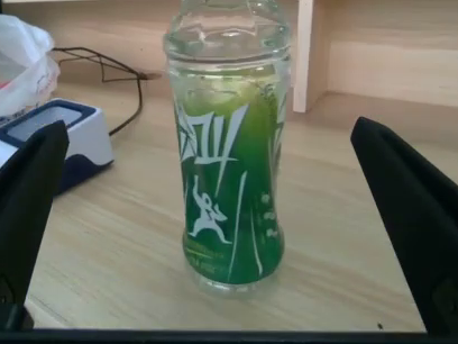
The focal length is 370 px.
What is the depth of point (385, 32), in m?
0.492
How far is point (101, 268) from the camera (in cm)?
28.8
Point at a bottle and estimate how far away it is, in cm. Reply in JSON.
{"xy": [228, 34], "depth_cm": 16.4}
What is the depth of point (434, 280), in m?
0.082
